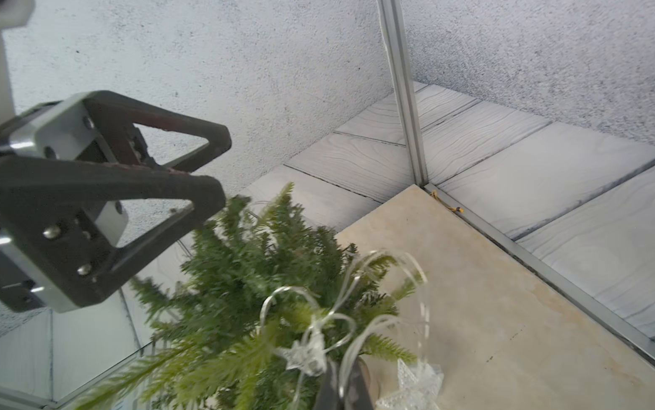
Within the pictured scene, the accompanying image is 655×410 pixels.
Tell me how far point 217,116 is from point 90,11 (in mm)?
188

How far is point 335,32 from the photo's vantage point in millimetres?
509

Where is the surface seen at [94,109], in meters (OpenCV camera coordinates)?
(-0.113, -0.044, 0.146)

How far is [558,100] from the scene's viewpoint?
1.187ft

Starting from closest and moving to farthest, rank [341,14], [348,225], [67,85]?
1. [67,85]
2. [341,14]
3. [348,225]

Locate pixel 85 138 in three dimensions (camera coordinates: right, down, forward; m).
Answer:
(-0.112, -0.029, 0.139)

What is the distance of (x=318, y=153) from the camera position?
0.60m

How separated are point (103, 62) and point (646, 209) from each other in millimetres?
727

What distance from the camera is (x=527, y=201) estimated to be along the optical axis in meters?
0.47

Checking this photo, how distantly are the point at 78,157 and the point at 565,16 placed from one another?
465 mm

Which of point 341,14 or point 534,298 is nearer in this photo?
point 534,298

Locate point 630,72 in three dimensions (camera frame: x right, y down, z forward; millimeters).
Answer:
(320, -130, 278)

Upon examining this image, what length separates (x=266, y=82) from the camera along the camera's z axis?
50.7cm

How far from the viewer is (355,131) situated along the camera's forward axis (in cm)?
60.4

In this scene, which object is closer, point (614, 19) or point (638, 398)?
point (614, 19)

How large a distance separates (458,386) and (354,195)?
406 mm

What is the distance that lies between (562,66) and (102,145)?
0.47m

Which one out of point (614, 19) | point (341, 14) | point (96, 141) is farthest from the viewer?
point (341, 14)

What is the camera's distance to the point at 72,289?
0.12 m

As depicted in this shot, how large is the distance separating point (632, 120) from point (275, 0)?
501 mm

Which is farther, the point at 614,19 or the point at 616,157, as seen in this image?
the point at 616,157

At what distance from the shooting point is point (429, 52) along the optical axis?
20.15 inches

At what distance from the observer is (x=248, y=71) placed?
0.49m
